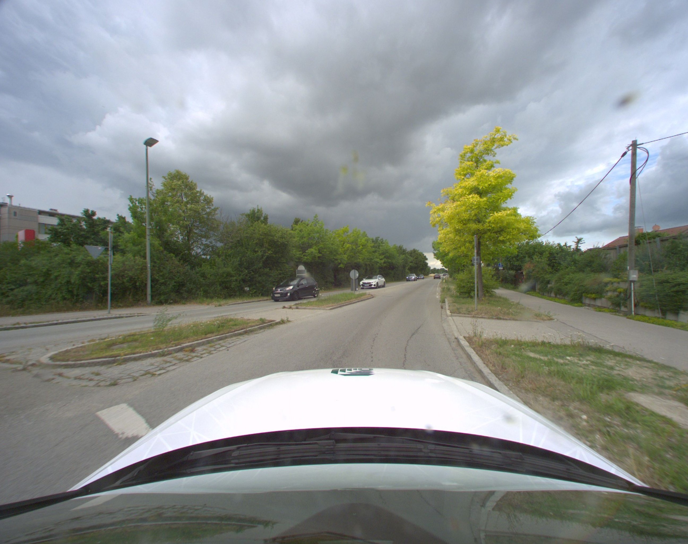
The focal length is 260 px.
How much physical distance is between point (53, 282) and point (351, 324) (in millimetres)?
13429

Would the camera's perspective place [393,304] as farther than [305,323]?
Yes

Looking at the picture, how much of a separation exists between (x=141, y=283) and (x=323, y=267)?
16642mm

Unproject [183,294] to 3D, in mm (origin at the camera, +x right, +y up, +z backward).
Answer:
(-9354, -1357, -14562)

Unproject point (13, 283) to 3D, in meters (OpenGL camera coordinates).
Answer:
(-13.92, -0.52, -10.69)

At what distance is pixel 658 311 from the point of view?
8.81m

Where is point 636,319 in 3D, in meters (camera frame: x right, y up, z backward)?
(9.44, -1.59, -8.46)

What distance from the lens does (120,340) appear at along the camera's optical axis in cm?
547

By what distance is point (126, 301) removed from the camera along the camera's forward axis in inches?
500

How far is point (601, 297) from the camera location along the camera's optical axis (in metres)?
12.4

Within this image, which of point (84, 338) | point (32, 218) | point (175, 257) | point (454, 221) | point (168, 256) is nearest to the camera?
point (84, 338)

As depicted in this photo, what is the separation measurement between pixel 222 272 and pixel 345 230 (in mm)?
19980

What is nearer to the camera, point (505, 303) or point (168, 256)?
point (505, 303)

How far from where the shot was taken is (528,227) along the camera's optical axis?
391 inches

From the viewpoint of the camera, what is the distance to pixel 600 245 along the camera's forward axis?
14.9 m

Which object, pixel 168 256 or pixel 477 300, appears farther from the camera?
pixel 168 256

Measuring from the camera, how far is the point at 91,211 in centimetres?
1482

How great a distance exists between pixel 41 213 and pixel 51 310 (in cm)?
6081

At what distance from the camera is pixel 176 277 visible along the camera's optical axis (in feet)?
47.0

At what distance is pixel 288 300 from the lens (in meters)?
14.9

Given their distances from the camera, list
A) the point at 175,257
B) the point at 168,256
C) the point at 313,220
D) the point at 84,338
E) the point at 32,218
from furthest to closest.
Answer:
the point at 32,218, the point at 313,220, the point at 175,257, the point at 168,256, the point at 84,338

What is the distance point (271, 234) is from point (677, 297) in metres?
20.7

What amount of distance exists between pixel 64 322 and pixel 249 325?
7.14 metres
